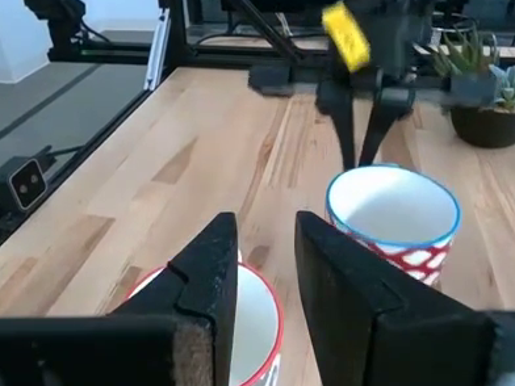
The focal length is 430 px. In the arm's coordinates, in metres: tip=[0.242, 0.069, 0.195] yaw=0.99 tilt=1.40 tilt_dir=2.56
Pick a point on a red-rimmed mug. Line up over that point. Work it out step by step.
Red-rimmed mug: at (260, 318)
Going straight down, the gripper lands: below the picture
Offset right in the picture ≈ 0.001 m
Offset up in the picture ≈ 0.059 m
Picture right, in the arm's axes = (cos(yaw), sin(yaw)) = (cos(0.99), sin(0.99)) = (0.549, 0.836)
Picture up, in the arm's axes = (-sin(yaw), cos(yaw)) = (-0.836, 0.549)
Move = offset right * picture right + offset up * picture up = 0.001 * (0.549, 0.836) + 0.059 * (-0.836, 0.549) = (-0.049, 0.033) m
Target = tip + move = (0.242, 0.069) + (-0.049, 0.033) = (0.193, 0.102) m
Length of the move = sqrt((-0.049)^2 + 0.033^2) = 0.059 m
Lined up before the move (within 0.02 m)? 0.059 >= 0.02, so no
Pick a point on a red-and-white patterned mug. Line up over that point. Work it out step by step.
Red-and-white patterned mug: at (392, 208)
Going straight down, the gripper lands: below the picture
Offset right in the picture ≈ 0.098 m
Offset up in the picture ≈ 0.150 m
Picture right, in the arm's axes = (cos(yaw), sin(yaw)) = (cos(0.99), sin(0.99)) = (0.549, 0.836)
Picture up, in the arm's axes = (-sin(yaw), cos(yaw)) = (-0.836, 0.549)
Move = offset right * picture right + offset up * picture up = 0.098 * (0.549, 0.836) + 0.150 * (-0.836, 0.549) = (-0.072, 0.164) m
Target = tip + move = (0.242, 0.069) + (-0.072, 0.164) = (0.170, 0.233) m
Length of the move = sqrt((-0.072)^2 + 0.164^2) = 0.179 m
Lined up before the move (within 0.02 m)? 0.179 >= 0.02, so no
